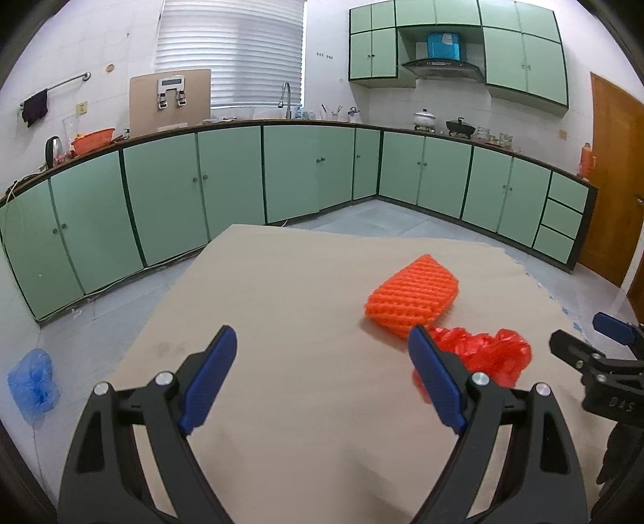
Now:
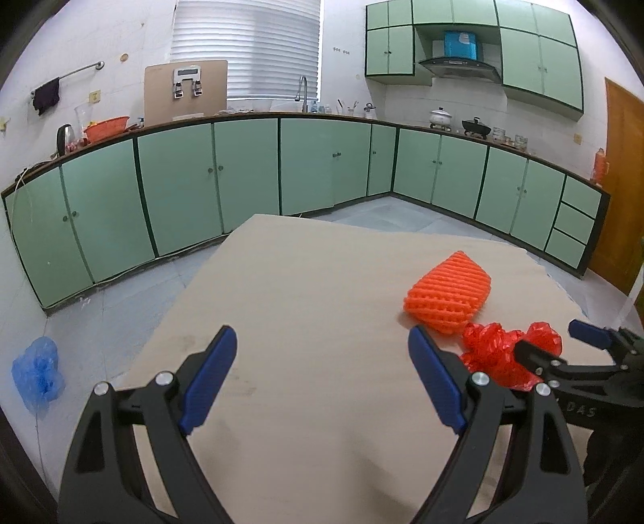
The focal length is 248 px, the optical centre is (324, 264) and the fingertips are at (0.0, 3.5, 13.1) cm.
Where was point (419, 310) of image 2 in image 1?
[379, 315]
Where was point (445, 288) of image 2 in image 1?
[406, 293]
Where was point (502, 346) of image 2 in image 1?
[464, 352]
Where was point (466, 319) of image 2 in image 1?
[427, 323]
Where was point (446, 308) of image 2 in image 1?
[405, 313]
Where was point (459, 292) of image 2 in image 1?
[420, 297]
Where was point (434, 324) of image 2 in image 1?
[394, 329]
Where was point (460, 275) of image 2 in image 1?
[424, 279]
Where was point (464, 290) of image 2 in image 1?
[426, 294]
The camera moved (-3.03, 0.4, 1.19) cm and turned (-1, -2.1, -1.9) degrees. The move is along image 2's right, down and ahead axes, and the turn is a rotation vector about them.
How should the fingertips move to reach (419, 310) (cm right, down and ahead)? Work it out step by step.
In image 1: (379, 315)
Lens distortion: too large to triangulate
Depth ≈ 22.5 cm
Right of the camera ≈ 9.3 cm
Down from the camera ≈ 4.4 cm
From the fingertips = (right, down, depth) − fingertips = (9.3, 4.4, 22.5) − (0.0, 3.5, 13.1) = (9.3, 0.9, 9.4) cm
Would closing now pinch that exact spot? no
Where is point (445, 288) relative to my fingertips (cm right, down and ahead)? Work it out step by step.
In image 1: (406, 293)
Lens distortion: too large to triangulate
Depth ≈ 22.5 cm
Right of the camera ≈ 12.1 cm
Down from the camera ≈ 2.3 cm
From the fingertips = (right, down, depth) − fingertips = (12.1, 2.3, 22.5) − (0.0, 3.5, 13.1) = (12.1, -1.2, 9.4) cm
Would closing now pinch that exact spot? no
